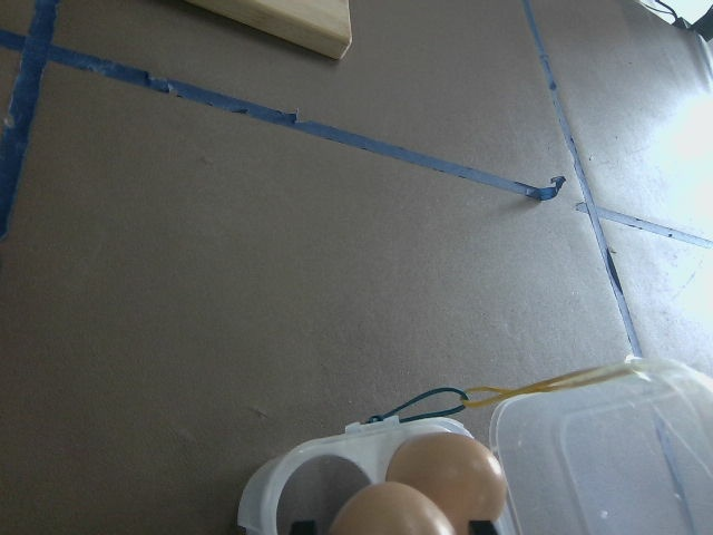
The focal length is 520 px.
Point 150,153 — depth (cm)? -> 24.6 cm
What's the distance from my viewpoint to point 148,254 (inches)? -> 8.9 in
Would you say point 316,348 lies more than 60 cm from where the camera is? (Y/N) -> N
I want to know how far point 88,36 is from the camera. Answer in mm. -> 255 mm
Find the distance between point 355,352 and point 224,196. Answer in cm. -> 10.1 cm
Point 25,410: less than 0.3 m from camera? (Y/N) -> Y
